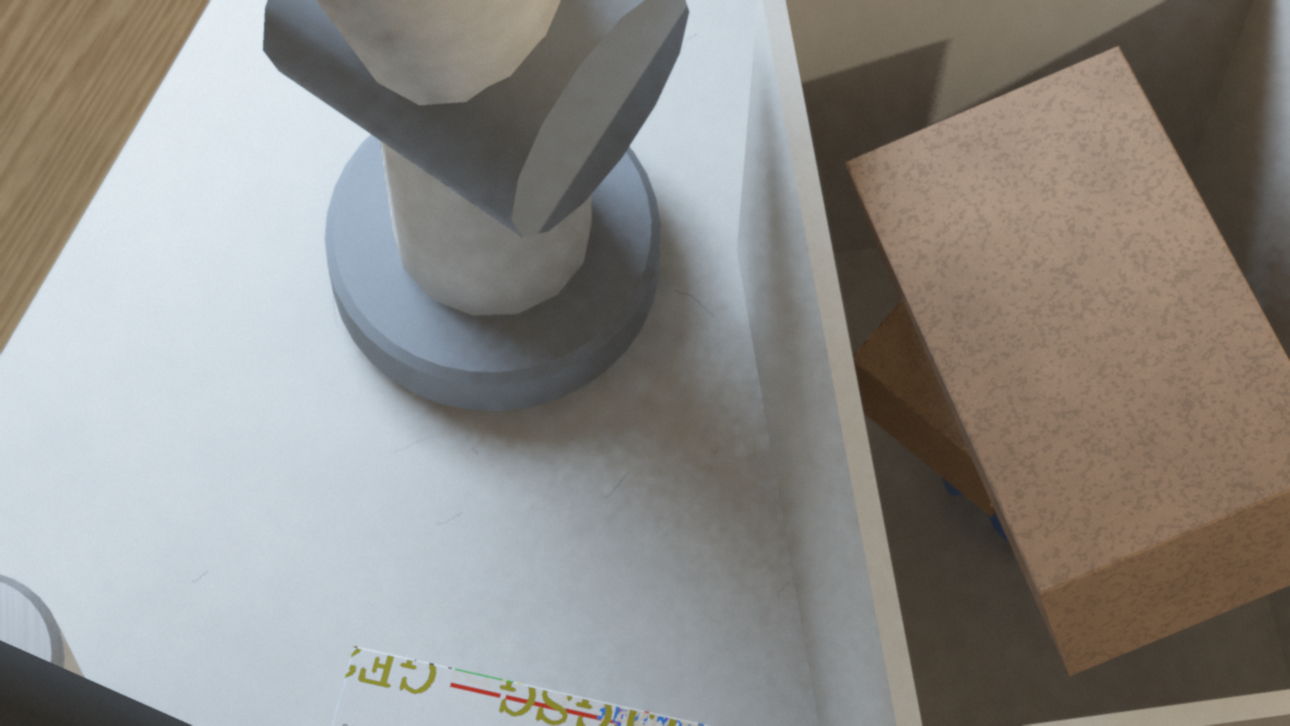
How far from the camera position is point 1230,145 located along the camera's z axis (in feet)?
3.953

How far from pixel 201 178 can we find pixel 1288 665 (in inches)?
19.96

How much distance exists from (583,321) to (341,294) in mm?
102

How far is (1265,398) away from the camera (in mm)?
996

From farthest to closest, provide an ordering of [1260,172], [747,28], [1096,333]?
[747,28] → [1260,172] → [1096,333]

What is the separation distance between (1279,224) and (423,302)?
35.1 centimetres

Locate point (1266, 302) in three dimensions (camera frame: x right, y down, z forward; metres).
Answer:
(0.244, -0.024, 1.182)

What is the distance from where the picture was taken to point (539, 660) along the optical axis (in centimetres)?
122.2

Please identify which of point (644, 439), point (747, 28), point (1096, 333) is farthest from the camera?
point (747, 28)

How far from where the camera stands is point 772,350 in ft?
3.966

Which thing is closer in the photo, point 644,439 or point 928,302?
point 928,302

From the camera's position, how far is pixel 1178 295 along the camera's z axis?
1027mm

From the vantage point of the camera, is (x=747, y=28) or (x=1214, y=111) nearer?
(x=1214, y=111)

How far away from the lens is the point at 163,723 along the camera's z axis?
0.764 metres

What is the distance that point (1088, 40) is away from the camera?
115.8 centimetres

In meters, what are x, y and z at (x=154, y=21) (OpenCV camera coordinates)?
(-0.371, -0.258, 2.273)

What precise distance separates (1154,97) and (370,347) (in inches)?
13.31

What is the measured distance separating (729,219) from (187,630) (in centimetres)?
29.3

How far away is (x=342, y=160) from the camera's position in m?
1.316

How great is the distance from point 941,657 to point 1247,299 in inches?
10.27

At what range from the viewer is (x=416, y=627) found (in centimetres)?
122.8

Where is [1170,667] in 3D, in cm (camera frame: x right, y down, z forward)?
(21.4, 12.4, 122.1)

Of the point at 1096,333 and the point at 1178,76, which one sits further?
the point at 1178,76
